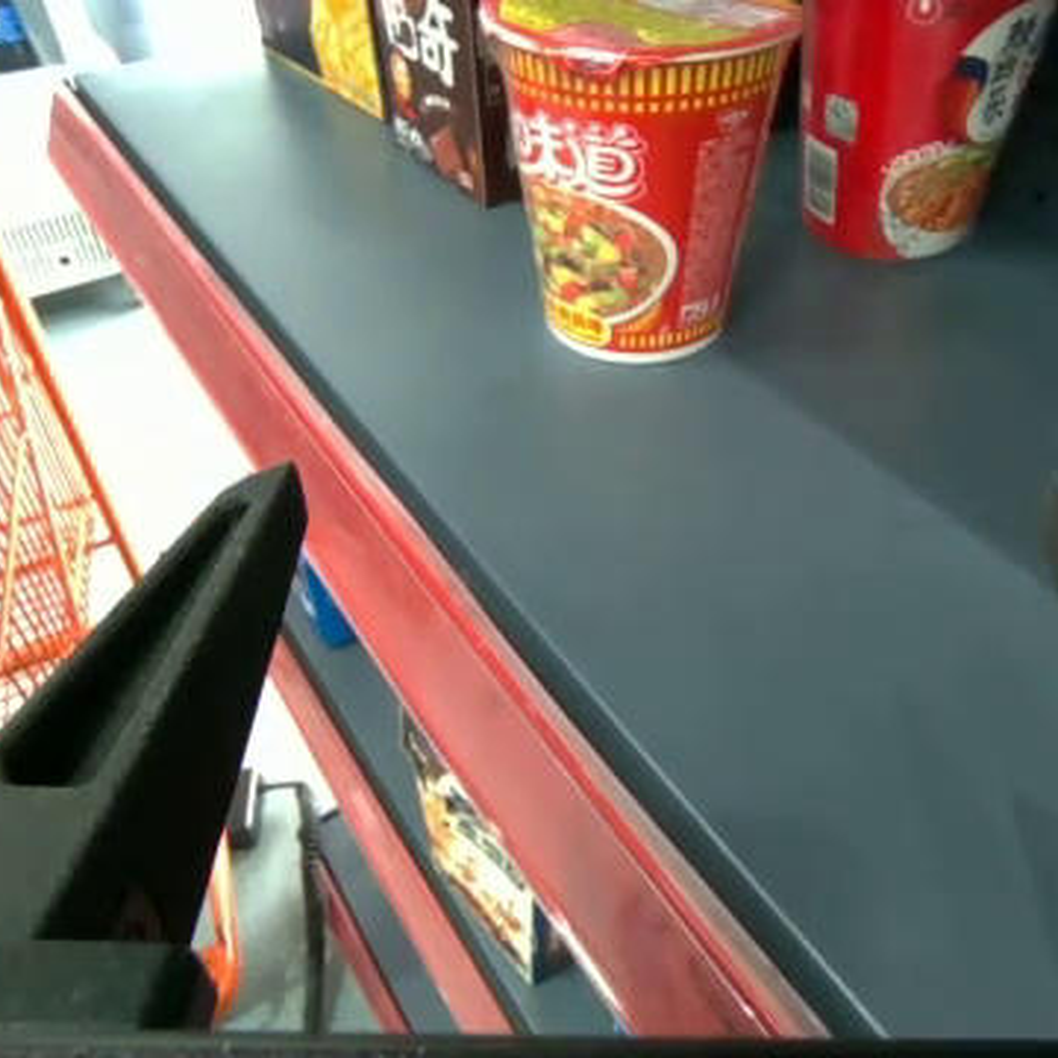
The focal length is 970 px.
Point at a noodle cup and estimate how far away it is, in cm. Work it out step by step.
Position in the image: (912, 101)
Opposite edges: (803, 129), (1006, 129)
Size in pixels = 1006 - 803 = 203 px
Real size ≈ 8.2 cm
Depth = focal length × real size / size in pixels = 970 × 8.2 / 203 = 39.2 cm
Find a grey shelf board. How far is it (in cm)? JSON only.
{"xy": [736, 524], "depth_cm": 31.7}
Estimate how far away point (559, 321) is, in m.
0.386
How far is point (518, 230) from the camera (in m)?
0.454
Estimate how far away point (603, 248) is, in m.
0.347
